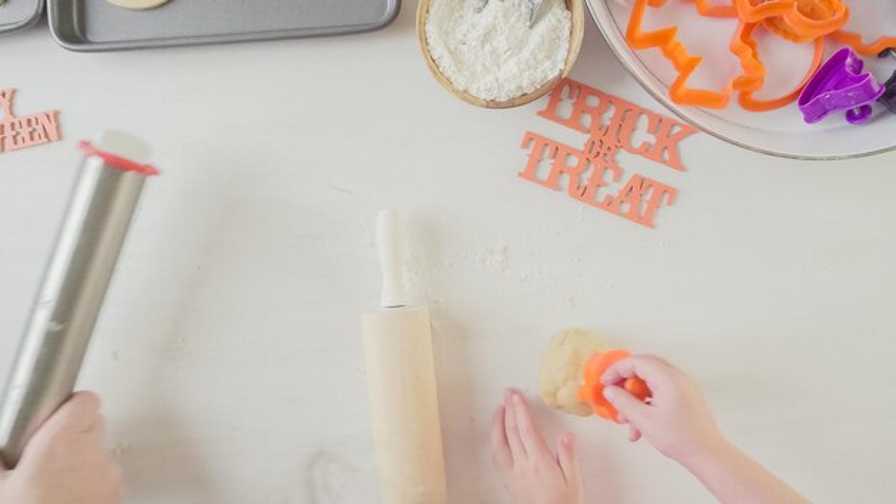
**Question:** Camera distance of the purple cookie cutter at (x=840, y=89), in cm? Leave out the unit.
**Answer:** 87.0

**Question:** Camera distance of the orange 'trick or treat' sign at (x=603, y=152), in cm? Leave out the unit.
**Answer:** 93.0

**Question:** Camera distance of the orange cookie cutter in hand at (x=597, y=387), in cm? Leave out the unit.
**Answer:** 84.3

**Question:** Camera distance of pixel (x=404, y=78), in cm? Leave out the unit.
**Answer:** 93.5

**Question:** Camera distance of the pale dough at (x=567, y=370), in cm? Leave out the unit.
**Answer:** 87.2

**Question:** Camera distance of pixel (x=624, y=43), in cm? Leave out the unit.
**Answer:** 89.2

**Question:** How much distance lies between the orange 'trick or treat' sign at (x=603, y=152) and the purple cookie cutter at (x=840, y=89), point to point, in cm? Leave out the unit.
**Answer:** 20.1

**Question:** Find the distance between pixel (x=335, y=234) and the camera. Answer in cm. Leave out the unit.
**Answer:** 93.1

